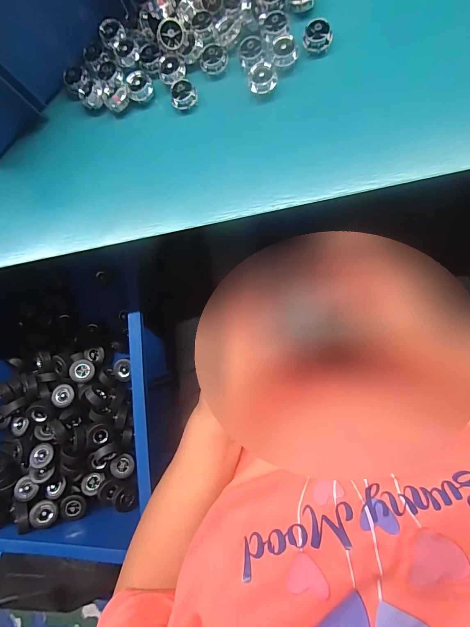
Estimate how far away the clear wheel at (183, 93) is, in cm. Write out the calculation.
Opposite edges: (183, 78), (183, 112)
True span: about 3.1 cm
Span in the image = 112 - 78 = 34 px
Focal length: about 330 px
Depth = focal length * true span / span in the image = 330 * 3.1 / 34 = 30.1 cm
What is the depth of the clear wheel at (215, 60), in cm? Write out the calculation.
Opposite edges: (213, 42), (213, 77)
True span: about 3.1 cm
Span in the image = 77 - 42 = 35 px
Depth = focal length * true span / span in the image = 330 * 3.1 / 35 = 29.2 cm
